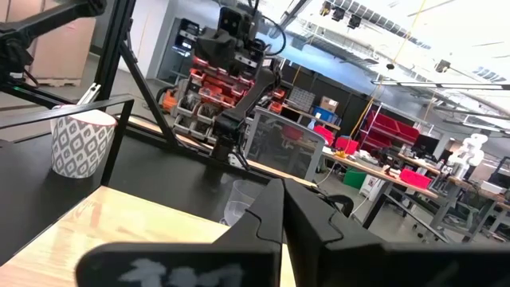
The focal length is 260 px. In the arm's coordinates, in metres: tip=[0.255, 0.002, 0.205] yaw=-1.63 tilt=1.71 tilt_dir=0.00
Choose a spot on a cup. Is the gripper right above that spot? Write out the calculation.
Cup: at (82, 131)
Going straight down, the gripper lands: below the image
Error right in the image ≈ -0.262 m
Error up in the image ≈ 0.303 m
Image right, in the arm's axes = (cos(yaw), sin(yaw)) = (cos(-1.63), sin(-1.63)) = (-0.059, -0.998)
Image up, in the arm's axes = (-sin(yaw), cos(yaw)) = (0.998, -0.059)
Move = error right * image right + error up * image up = -0.262 * (-0.059, -0.998) + 0.303 * (0.998, -0.059) = (0.318, 0.244) m
Target = tip + move = (0.255, 0.002) + (0.318, 0.244) = (0.573, 0.246) m
Distance to move = sqrt(0.318^2 + 0.244^2) = 0.401 m
Lined up (within 0.02 m)? 0.401 >= 0.02, so no
